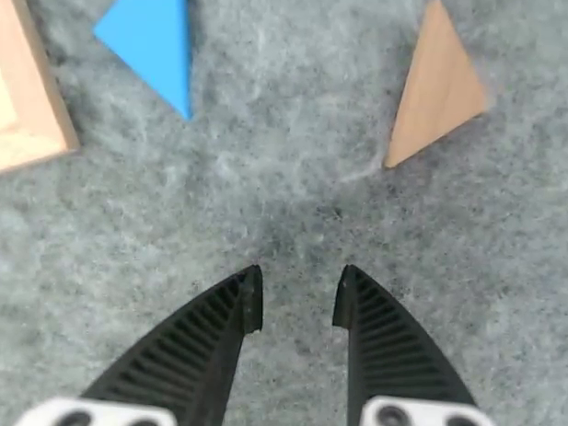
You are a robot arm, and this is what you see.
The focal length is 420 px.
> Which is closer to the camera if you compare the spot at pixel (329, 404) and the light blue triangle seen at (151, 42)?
light blue triangle seen at (151, 42)
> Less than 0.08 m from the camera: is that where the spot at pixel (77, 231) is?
No
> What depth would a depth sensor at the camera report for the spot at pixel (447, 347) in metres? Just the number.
0.146
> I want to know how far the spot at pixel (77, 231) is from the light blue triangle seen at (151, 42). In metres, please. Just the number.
0.061
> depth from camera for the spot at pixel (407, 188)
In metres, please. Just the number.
0.136
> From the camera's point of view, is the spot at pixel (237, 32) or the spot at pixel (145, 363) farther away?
spot at pixel (237, 32)
